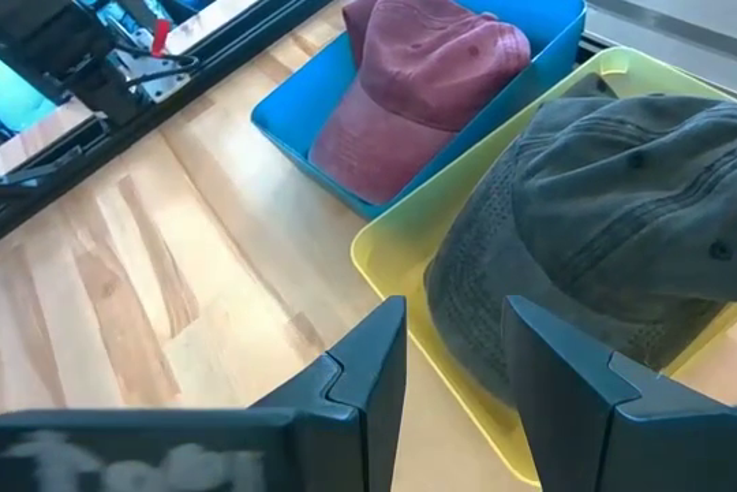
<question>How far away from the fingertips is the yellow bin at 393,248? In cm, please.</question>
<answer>I'd put it at 20.6cm.</answer>
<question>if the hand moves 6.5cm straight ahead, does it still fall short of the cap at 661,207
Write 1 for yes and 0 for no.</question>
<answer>1</answer>
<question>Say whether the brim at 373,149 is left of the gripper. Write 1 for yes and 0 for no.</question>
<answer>1</answer>
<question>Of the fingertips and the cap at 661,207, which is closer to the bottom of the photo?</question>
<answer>The fingertips are nearer the bottom of the photo than the cap at 661,207.</answer>
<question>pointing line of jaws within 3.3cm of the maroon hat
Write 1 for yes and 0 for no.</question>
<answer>0</answer>
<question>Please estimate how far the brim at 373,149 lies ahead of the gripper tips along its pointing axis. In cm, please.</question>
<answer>26.3cm in the pointing direction.</answer>
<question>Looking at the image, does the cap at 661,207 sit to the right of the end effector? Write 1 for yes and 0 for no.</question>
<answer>1</answer>
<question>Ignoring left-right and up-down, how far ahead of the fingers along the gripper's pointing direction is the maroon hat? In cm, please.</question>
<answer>About 26.4cm, forward only.</answer>
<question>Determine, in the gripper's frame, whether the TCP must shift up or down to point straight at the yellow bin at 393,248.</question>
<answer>Shift down.</answer>
